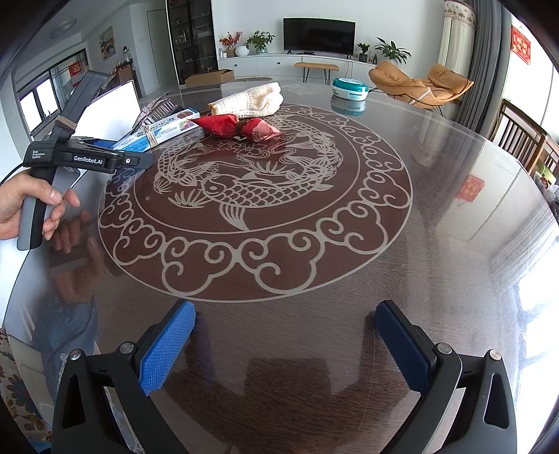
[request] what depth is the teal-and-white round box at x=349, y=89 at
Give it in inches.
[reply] 12.6 in
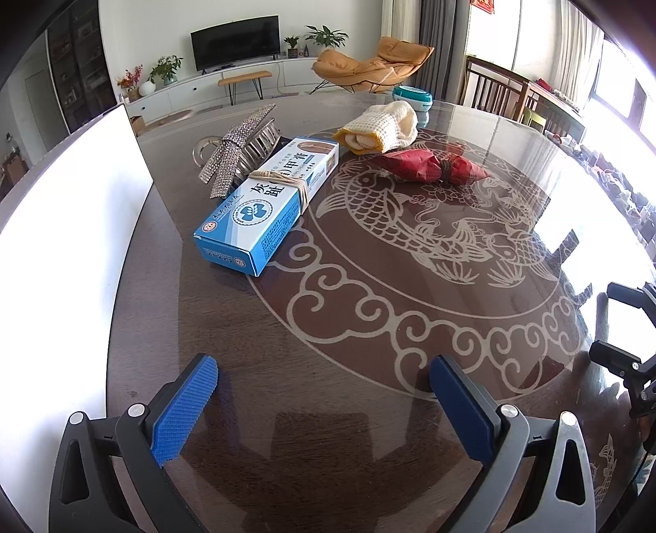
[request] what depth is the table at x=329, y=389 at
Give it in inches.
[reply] 4.3 in
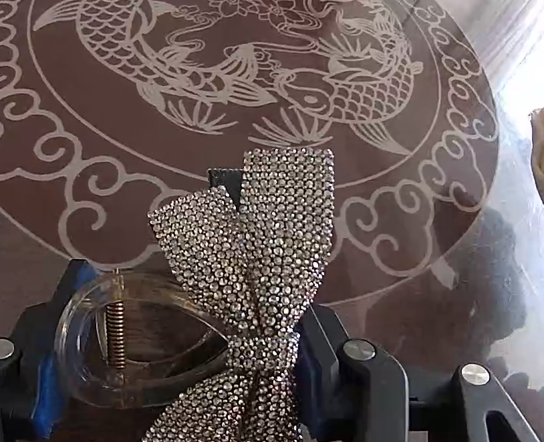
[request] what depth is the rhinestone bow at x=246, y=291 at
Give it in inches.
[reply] 3.8 in
